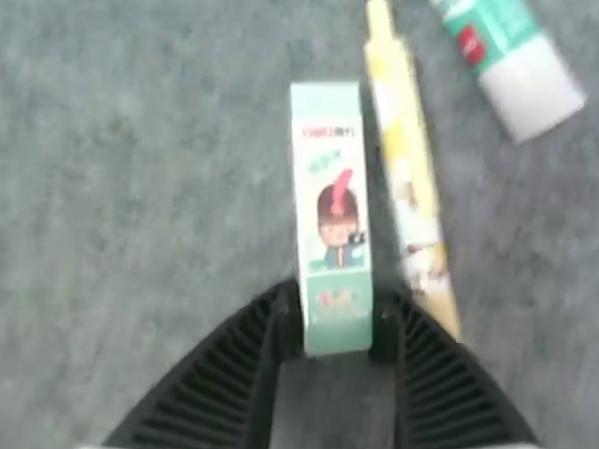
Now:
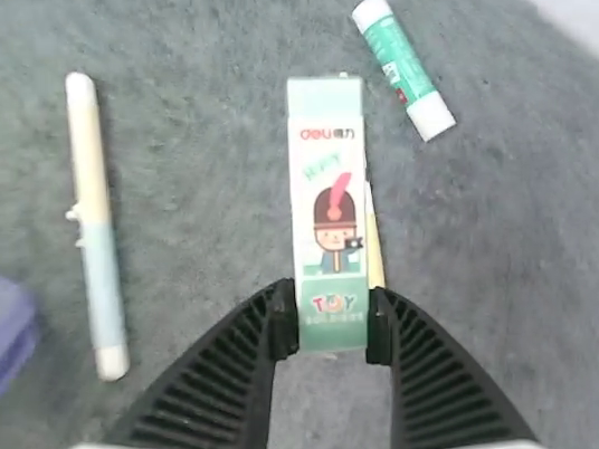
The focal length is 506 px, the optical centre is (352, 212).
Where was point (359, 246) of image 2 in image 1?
moved
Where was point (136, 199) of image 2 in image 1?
out of view
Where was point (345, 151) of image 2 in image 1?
moved
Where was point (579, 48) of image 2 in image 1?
out of view
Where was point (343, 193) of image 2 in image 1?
moved
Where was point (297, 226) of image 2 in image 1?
moved
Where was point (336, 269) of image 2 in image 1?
moved
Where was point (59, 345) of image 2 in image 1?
out of view
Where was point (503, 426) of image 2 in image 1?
on the gripper
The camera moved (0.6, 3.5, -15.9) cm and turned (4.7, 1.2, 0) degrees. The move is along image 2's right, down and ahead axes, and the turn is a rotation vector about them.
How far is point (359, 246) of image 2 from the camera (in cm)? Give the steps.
In image 1: it moved, so can't triangulate
Depth ≈ 12.7 cm
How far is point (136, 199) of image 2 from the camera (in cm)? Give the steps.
In image 1: out of view, so can't triangulate
Depth ≈ 25.5 cm
